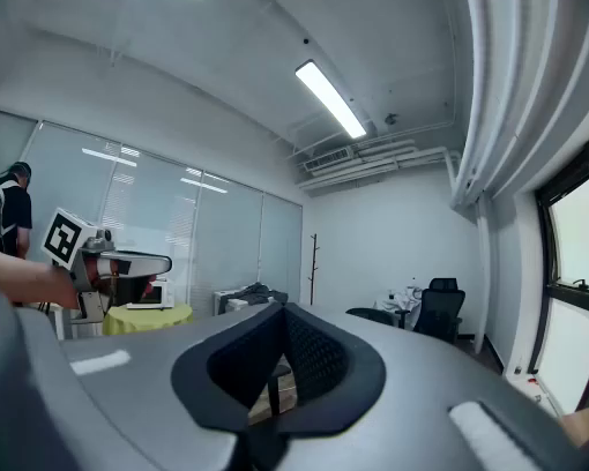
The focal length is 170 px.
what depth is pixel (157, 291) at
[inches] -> Around 50.7 in.
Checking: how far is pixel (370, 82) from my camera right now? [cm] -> Around 150.3 cm.
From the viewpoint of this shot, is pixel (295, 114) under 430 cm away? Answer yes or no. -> Yes.
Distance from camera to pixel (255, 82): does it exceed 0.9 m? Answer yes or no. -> Yes.
